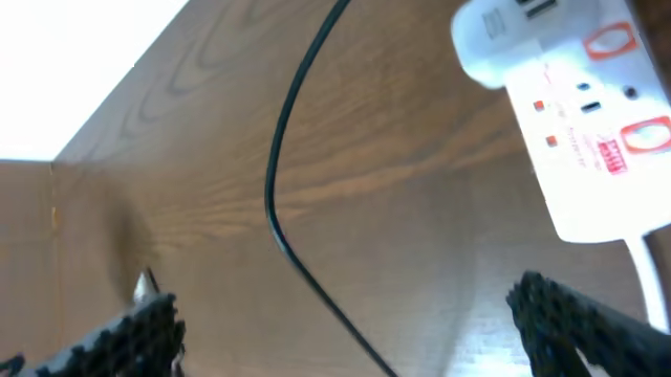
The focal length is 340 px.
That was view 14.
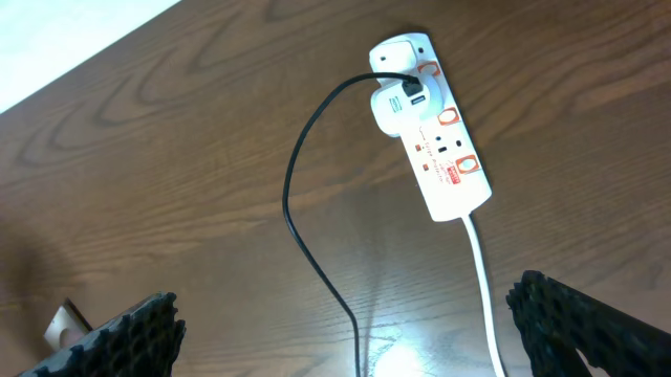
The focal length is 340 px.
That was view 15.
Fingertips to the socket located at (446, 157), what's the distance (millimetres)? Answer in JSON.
{"estimate_mm": 293}

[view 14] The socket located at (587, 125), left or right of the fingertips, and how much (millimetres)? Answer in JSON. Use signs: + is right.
{"right_mm": 139}

